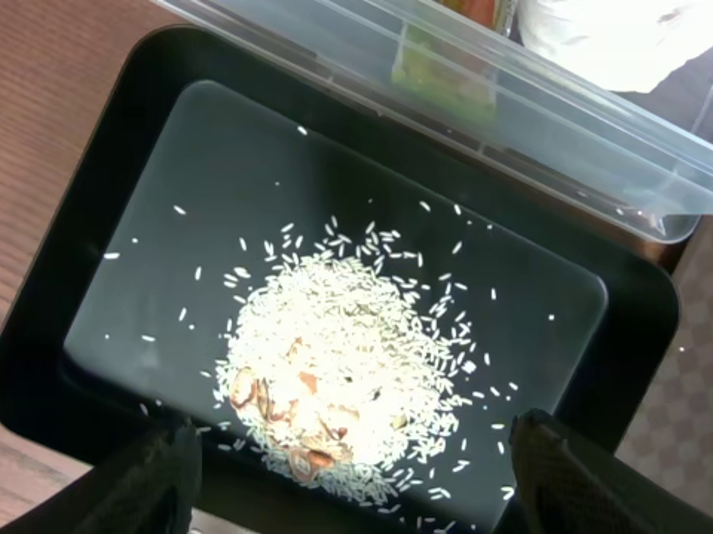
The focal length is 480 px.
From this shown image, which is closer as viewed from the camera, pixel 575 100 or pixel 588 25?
pixel 575 100

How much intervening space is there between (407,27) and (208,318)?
0.16 metres

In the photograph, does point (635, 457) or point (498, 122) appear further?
point (635, 457)

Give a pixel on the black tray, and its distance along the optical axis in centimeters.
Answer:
(67, 267), 22.1 centimeters

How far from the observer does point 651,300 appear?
23.7cm

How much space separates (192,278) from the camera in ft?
0.78

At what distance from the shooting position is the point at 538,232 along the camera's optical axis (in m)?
0.25

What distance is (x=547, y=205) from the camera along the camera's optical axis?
9.71 inches

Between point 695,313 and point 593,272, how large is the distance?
67 mm

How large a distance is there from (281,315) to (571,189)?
0.16 meters

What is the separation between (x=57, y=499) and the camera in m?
0.06

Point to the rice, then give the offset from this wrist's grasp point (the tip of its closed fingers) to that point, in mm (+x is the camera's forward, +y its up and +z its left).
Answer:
[340, 377], offset (148, -22, 6)

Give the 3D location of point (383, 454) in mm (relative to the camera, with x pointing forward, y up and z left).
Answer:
(253, -99, -14)

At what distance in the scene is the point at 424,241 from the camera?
0.813ft

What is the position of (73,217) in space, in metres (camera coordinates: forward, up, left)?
(0.210, 0.022, 0.125)

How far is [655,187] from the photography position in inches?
8.29

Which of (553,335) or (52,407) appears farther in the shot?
(553,335)

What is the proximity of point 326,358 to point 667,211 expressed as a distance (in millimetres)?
190

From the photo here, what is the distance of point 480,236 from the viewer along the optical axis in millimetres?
250
